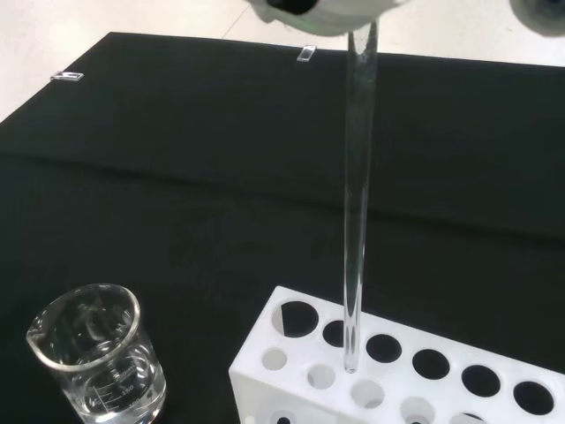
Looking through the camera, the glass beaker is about 40cm away.
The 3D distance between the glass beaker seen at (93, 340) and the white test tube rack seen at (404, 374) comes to 22cm.
